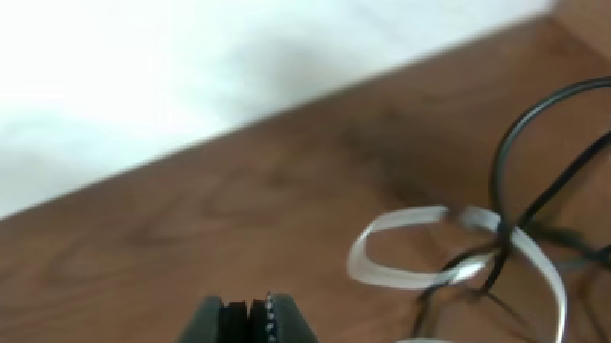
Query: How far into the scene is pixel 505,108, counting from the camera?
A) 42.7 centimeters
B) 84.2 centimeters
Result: B
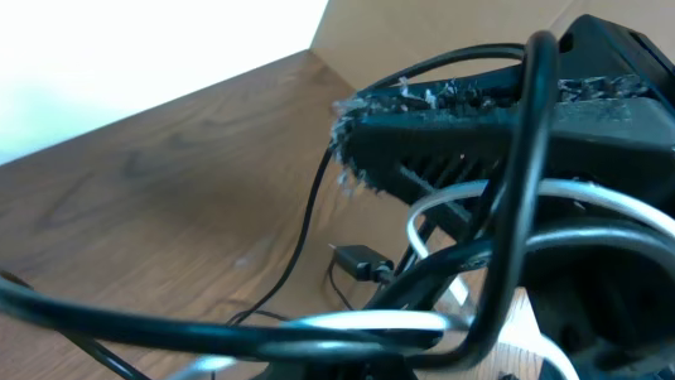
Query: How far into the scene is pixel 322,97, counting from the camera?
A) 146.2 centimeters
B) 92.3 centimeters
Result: B
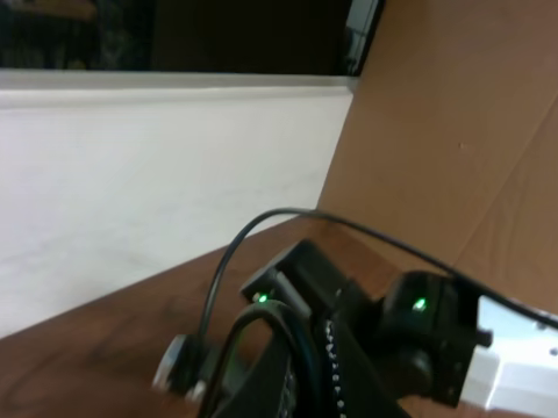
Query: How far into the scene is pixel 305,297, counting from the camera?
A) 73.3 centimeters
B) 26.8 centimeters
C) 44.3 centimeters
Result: B
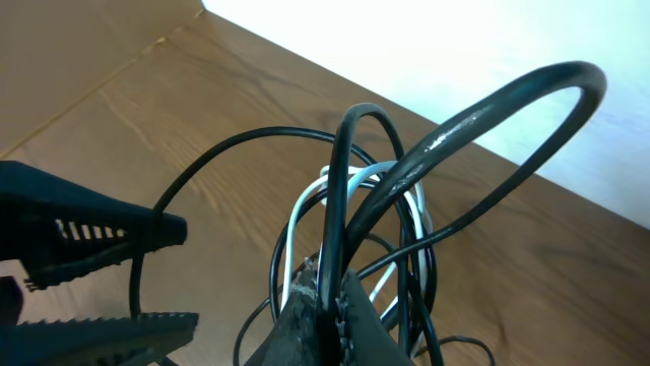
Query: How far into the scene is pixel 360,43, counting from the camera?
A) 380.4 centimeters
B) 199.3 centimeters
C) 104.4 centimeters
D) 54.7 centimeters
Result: D
